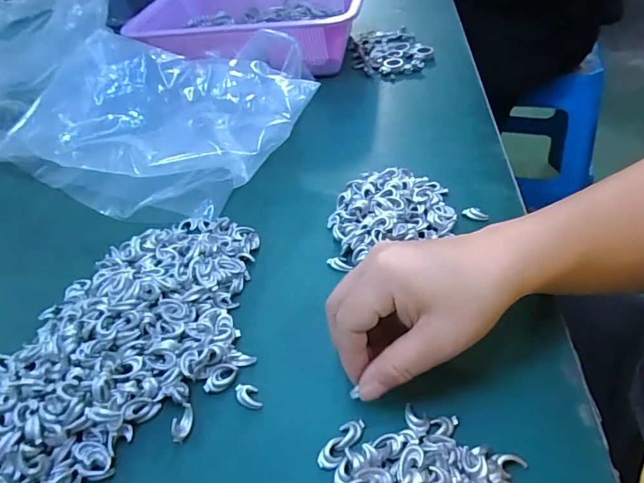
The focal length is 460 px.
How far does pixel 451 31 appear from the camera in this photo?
678 millimetres

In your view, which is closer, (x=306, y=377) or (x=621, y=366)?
(x=306, y=377)

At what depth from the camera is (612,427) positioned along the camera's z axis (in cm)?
38.2

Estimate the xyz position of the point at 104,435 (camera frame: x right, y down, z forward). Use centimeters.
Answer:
(-12.8, 11.5, 28.6)

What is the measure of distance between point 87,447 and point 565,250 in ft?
0.98

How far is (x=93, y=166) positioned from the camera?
469 millimetres

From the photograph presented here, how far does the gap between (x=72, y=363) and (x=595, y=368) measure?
43.1cm

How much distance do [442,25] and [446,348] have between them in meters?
0.62

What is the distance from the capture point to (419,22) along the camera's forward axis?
0.72 metres

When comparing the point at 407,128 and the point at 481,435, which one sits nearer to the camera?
the point at 481,435

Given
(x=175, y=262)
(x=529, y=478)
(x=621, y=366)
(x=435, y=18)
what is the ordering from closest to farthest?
(x=529, y=478)
(x=175, y=262)
(x=621, y=366)
(x=435, y=18)

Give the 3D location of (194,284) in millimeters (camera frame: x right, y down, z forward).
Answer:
(-95, 32, 353)

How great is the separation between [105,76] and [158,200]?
176mm

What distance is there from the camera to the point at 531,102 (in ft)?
3.63

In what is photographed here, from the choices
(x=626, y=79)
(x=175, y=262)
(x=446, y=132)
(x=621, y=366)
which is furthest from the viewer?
(x=626, y=79)

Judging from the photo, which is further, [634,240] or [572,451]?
[634,240]

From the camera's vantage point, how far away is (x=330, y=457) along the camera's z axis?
25.7cm

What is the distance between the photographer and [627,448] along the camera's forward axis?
36.2cm

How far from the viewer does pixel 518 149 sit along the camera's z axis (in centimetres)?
153.0

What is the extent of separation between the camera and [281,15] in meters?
0.70

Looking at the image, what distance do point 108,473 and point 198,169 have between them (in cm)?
24.9

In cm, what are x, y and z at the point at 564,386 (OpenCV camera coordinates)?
(14.5, 8.6, 26.8)
